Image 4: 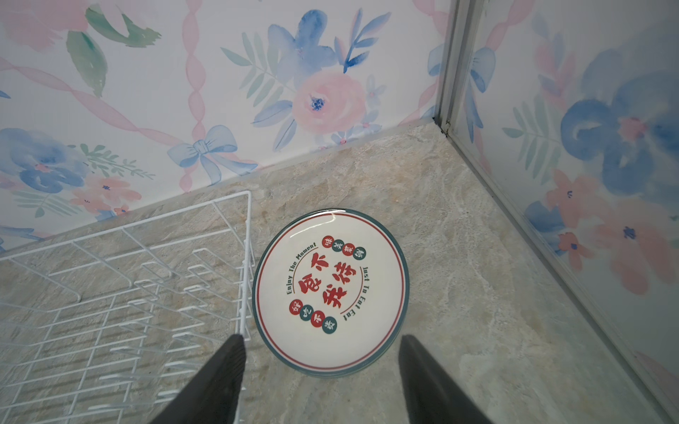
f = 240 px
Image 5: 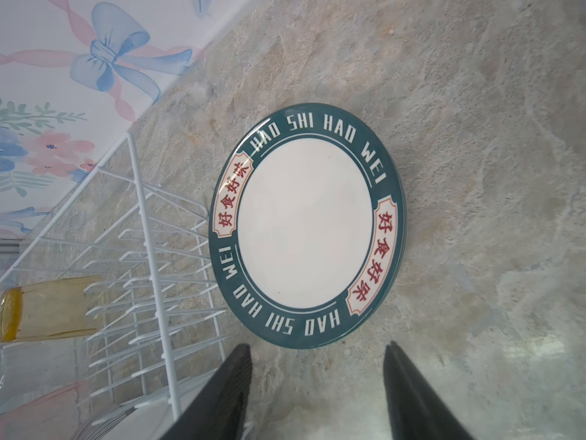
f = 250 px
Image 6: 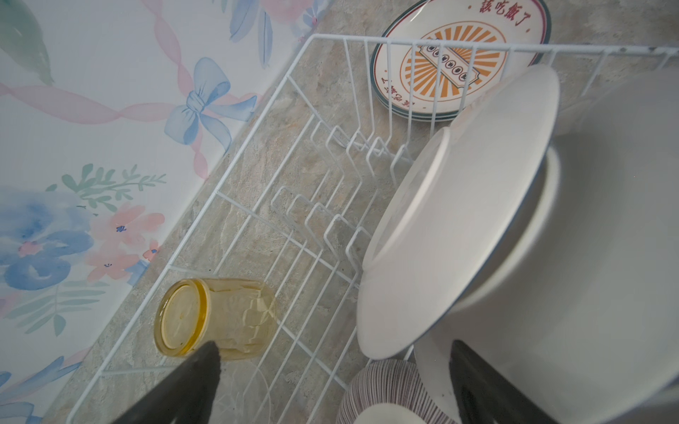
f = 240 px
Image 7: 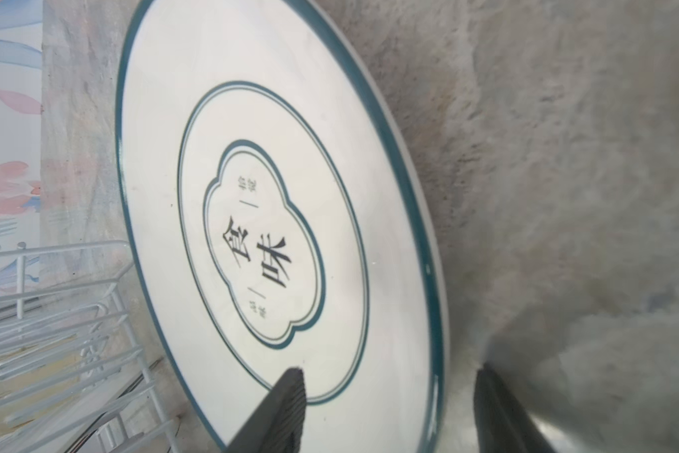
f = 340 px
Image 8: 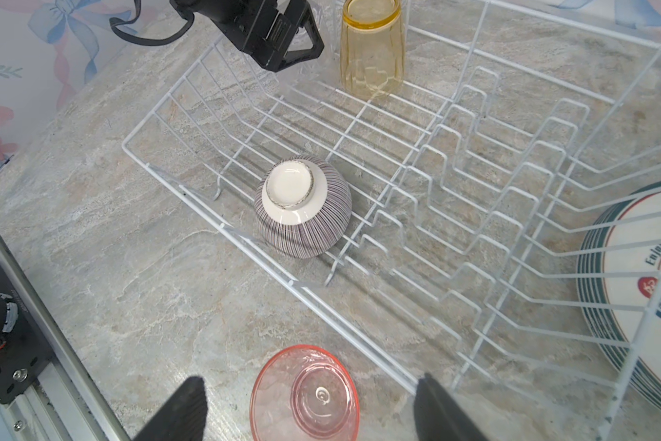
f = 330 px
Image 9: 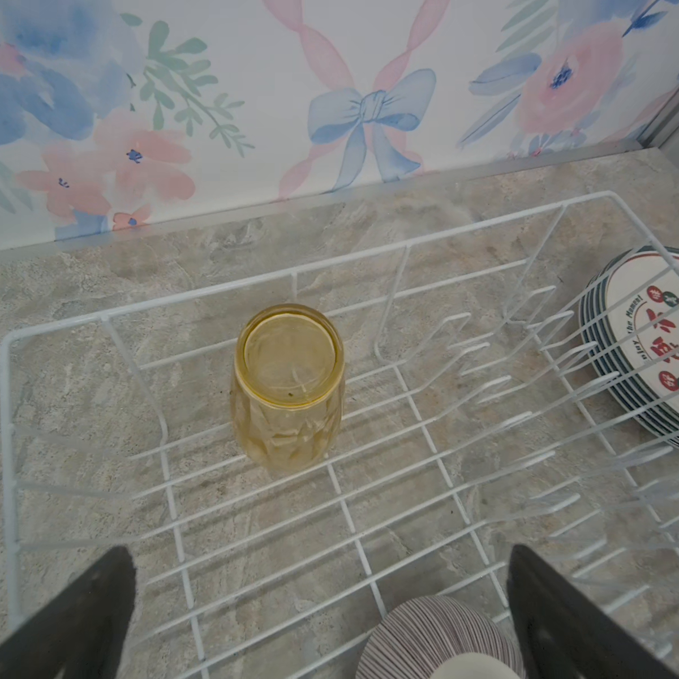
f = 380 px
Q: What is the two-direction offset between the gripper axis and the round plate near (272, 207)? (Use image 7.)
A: Left: 4.5 centimetres / up: 2.3 centimetres
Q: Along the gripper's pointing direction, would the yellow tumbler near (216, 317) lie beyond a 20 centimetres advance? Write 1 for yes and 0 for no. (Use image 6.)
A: 0
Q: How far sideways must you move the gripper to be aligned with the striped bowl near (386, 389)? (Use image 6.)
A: Right: 3.9 centimetres
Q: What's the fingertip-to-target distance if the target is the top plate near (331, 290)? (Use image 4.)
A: About 21.7 centimetres
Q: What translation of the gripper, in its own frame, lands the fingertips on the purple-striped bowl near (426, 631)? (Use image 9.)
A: Right: 6.1 centimetres / down: 13.8 centimetres / forward: 6.1 centimetres
